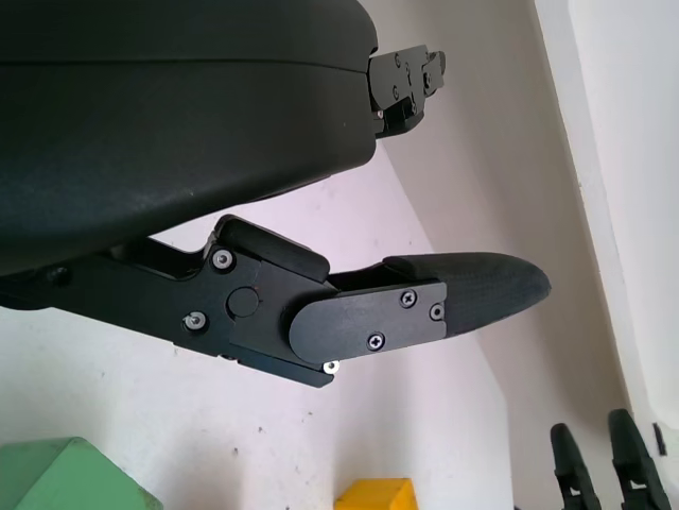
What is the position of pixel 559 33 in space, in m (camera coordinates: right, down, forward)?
(0.230, -0.227, 0.429)

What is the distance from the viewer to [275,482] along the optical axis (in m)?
0.281

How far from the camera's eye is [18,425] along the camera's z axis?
0.544 feet

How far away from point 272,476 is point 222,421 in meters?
0.060

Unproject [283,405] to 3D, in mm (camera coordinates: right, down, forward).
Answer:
(-41, 114, 308)

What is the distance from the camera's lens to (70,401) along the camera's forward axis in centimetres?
18.5

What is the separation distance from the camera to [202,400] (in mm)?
247

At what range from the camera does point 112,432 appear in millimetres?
198

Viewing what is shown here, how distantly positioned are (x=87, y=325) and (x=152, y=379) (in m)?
0.045

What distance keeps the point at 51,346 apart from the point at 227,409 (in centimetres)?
11.2

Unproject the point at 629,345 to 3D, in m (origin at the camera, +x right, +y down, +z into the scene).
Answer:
(0.448, 0.145, 0.635)

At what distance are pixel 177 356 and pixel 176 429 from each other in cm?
4.0

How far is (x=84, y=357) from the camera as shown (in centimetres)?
19.6

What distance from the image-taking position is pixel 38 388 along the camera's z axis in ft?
0.577

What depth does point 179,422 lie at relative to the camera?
23.1cm

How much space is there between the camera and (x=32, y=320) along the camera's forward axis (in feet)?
0.593

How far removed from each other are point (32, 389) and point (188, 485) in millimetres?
98
